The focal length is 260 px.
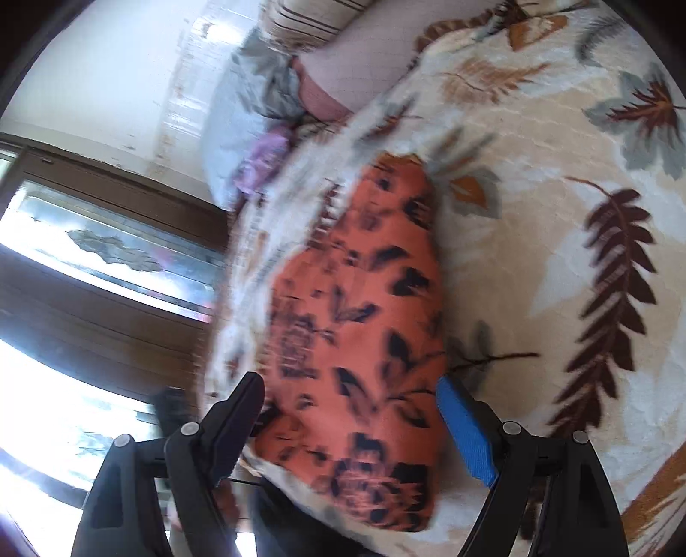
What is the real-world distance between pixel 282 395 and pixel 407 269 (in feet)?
0.60

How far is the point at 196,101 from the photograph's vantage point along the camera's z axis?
65.9 cm

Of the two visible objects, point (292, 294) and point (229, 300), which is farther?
point (229, 300)

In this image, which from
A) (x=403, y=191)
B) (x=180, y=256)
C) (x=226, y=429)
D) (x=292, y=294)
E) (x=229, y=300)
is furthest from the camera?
(x=180, y=256)

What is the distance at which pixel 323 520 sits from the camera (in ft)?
0.69

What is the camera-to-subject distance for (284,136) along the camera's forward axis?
0.53 metres

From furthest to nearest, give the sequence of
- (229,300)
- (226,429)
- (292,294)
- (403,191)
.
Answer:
(229,300) → (292,294) → (403,191) → (226,429)

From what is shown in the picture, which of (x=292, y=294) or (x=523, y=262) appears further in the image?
(x=292, y=294)

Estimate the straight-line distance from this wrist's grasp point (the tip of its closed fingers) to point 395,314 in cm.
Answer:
5.9

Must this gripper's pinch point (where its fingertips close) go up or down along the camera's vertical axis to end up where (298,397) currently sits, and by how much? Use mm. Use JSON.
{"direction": "down", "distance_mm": 53}

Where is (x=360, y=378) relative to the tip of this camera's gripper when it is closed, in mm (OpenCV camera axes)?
(8, 17, 47)

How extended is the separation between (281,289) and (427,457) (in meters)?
0.26

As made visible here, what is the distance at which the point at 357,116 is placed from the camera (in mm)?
438

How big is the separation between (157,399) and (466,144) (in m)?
0.42

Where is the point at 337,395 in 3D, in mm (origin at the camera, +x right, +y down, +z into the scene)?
(-7, 71, 190)

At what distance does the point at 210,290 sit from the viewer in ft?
3.68

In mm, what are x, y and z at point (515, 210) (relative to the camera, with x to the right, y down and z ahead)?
(126, -69, 161)

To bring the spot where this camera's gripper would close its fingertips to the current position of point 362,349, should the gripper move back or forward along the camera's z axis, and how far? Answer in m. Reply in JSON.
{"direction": "forward", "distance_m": 0.053}

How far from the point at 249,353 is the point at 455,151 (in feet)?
1.46

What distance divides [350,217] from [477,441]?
0.21 meters

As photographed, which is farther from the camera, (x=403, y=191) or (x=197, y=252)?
(x=197, y=252)

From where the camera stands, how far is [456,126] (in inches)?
8.94

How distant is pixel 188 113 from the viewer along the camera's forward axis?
705 millimetres

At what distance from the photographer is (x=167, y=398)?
226 millimetres

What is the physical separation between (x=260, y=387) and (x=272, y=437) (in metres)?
0.19

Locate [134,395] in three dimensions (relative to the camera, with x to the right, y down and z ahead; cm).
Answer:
(-88.4, 39.3, 77.5)

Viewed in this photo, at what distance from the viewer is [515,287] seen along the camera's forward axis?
15.1cm
